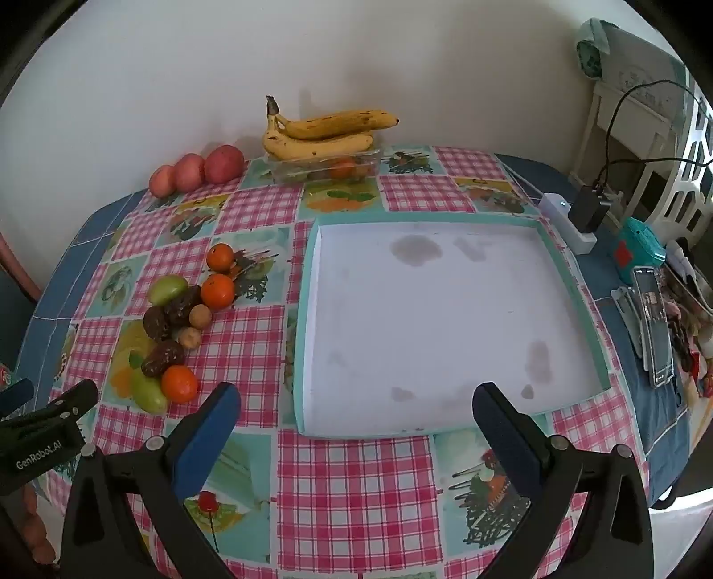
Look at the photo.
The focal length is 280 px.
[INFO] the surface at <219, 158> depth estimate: 396 mm
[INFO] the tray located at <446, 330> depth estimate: 245 mm
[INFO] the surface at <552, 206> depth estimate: 330 mm
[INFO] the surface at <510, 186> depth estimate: 396 mm
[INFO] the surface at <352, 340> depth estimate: 245 mm
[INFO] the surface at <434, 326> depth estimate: 248 mm
